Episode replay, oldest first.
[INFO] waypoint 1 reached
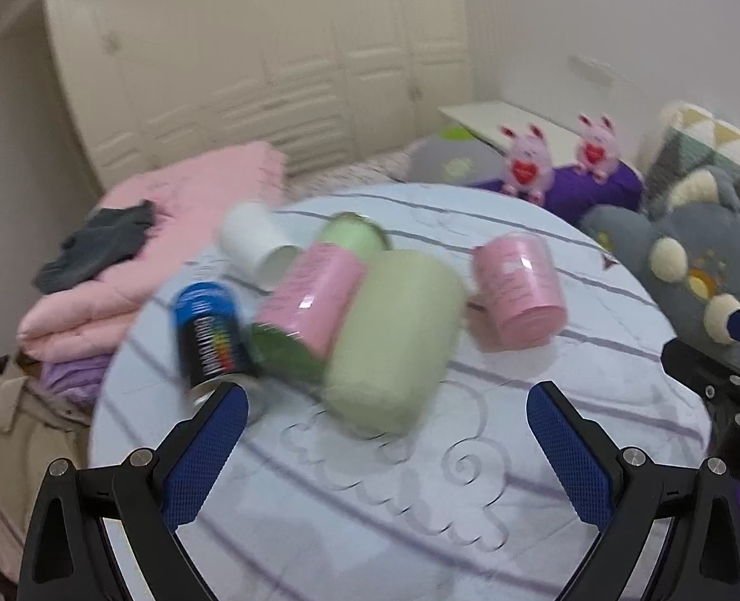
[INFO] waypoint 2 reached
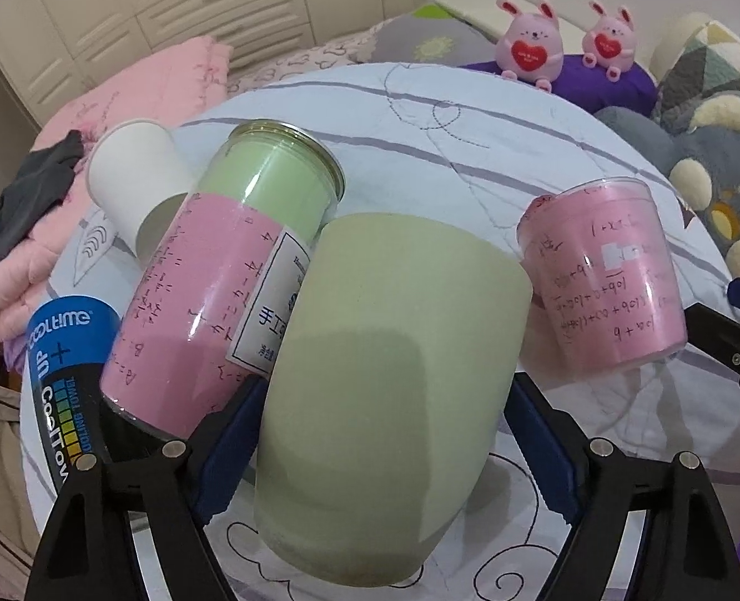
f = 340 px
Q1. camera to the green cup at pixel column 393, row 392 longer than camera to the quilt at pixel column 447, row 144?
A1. No.

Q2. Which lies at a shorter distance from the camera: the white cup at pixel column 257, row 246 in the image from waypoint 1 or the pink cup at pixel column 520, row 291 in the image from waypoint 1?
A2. The pink cup.

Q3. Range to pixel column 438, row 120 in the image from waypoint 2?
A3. 206 millimeters.

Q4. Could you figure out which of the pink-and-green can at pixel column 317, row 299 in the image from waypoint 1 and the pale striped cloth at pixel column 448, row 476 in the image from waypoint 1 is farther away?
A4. The pink-and-green can.

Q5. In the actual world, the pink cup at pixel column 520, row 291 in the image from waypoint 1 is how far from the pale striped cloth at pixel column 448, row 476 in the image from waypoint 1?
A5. 130 millimeters.

